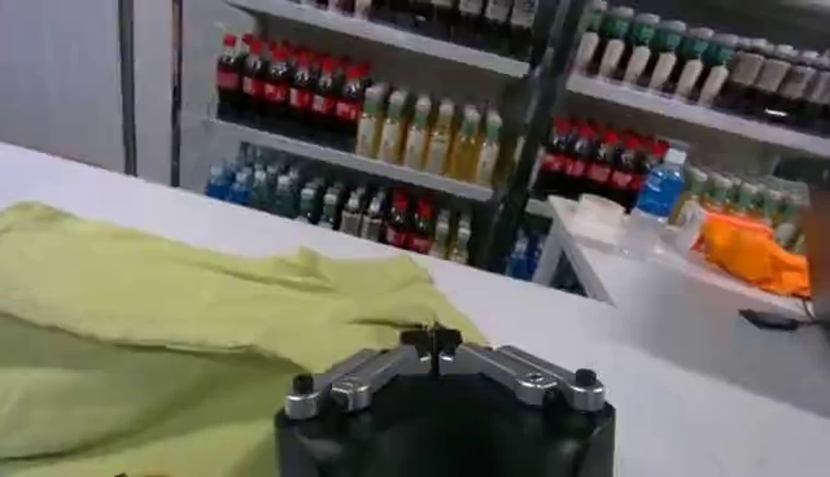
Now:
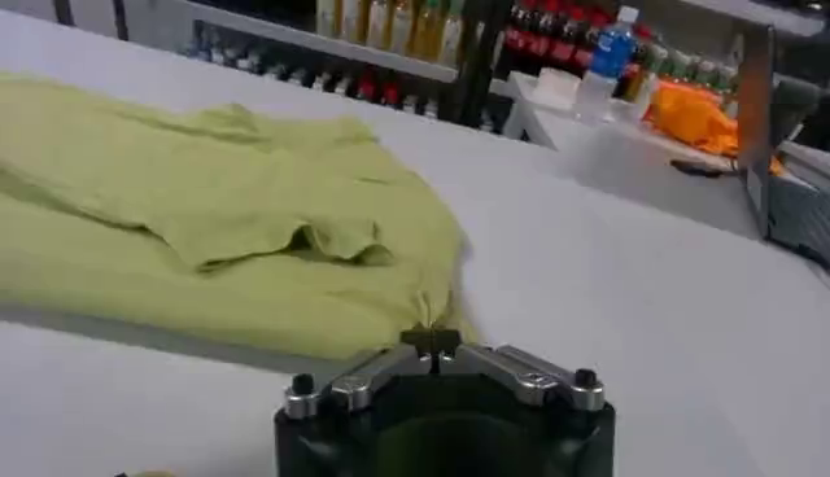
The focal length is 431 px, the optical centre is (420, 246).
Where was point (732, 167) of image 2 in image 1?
[806, 313]
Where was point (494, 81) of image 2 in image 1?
[531, 201]
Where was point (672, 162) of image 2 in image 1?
[742, 312]
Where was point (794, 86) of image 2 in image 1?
out of view
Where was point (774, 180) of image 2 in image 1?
out of view
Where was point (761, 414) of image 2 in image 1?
out of view
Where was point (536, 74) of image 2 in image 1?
[575, 199]
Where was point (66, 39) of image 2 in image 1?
[115, 187]
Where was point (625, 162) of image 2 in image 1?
[689, 314]
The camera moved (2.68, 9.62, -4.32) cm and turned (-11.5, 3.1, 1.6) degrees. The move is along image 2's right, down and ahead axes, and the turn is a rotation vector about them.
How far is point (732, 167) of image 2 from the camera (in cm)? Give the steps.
Same point in image 1: (806, 313)
Lens distortion: small
With the camera's turn undone = (806, 313) rotated by (11.5, -3.1, -1.6) degrees = (763, 215)
Shift in y = 215 - 167 = 48 px
Pixels from centre = 215 - 246 = -31 px
Depth = (focal length * move down - pixels from centre * move ahead) / shift = (431 * 9.62 - (-31) * (-4.32)) / 48 = (4146.22 - 133.92) / 48 = 4012.3 / 48 = 83.6 cm
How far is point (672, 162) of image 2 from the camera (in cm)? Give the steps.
Same point in image 1: (742, 312)
Lens distortion: small
With the camera's turn undone = (742, 312) rotated by (11.5, -3.1, -1.6) degrees = (705, 216)
Shift in y = 216 - 162 = 54 px
Pixels from centre = 216 - 246 = -30 px
Depth = (focal length * move down - pixels from centre * move ahead) / shift = (431 * 9.62 - (-30) * (-4.32)) / 54 = (4146.22 - 129.6) / 54 = 4016.62 / 54 = 74.4 cm
